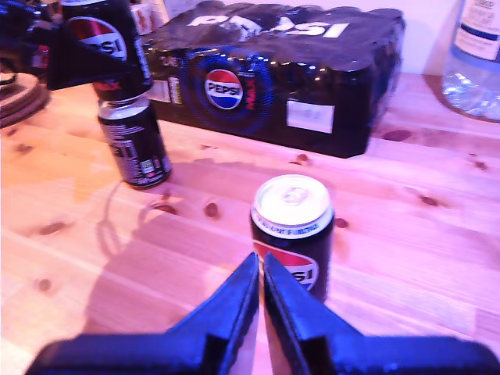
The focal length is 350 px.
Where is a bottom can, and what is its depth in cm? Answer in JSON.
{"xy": [292, 210], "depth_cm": 25.0}
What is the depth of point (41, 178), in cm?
50.2
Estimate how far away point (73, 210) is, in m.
0.443
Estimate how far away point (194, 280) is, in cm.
34.9
